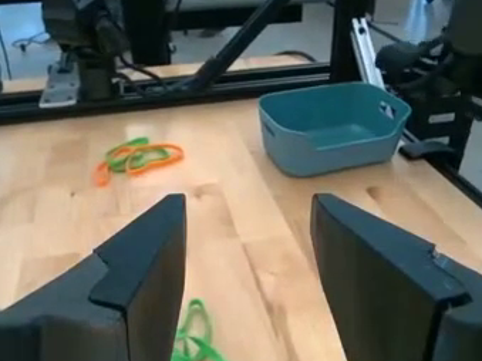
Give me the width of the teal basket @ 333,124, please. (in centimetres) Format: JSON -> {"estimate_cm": 15.9}
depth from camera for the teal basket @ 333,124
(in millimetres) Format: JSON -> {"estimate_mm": 571}
